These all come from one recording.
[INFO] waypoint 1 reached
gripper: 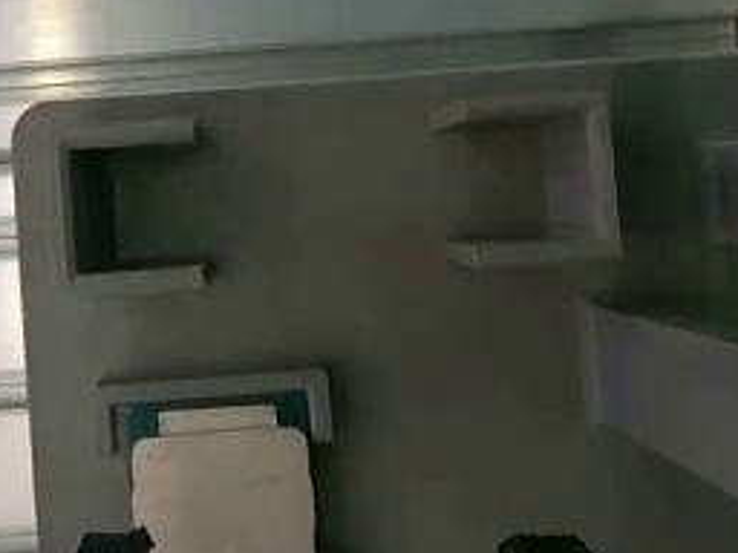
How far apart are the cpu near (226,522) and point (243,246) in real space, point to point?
67mm.
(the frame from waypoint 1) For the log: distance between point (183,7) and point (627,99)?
117mm.
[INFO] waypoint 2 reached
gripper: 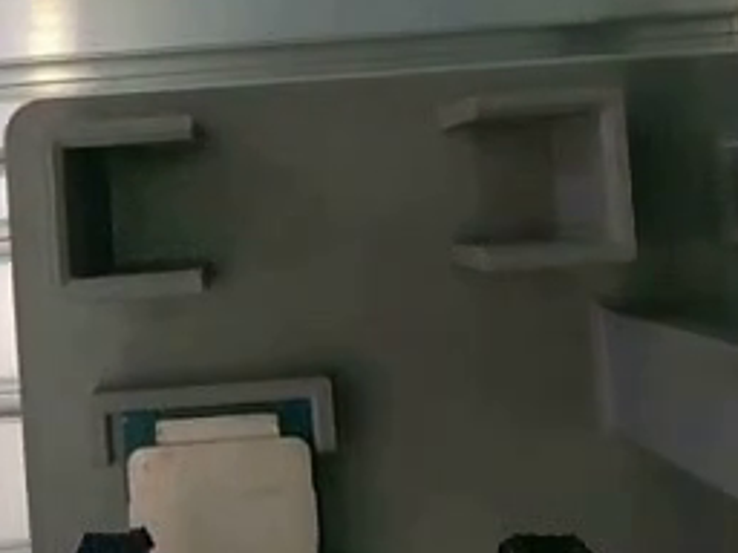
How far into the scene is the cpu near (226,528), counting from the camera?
270mm.
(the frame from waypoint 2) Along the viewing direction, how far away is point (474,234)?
286mm.
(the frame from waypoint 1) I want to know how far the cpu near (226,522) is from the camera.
279mm.
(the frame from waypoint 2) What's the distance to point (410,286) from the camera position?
285mm.
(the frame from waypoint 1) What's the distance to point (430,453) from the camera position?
299mm.
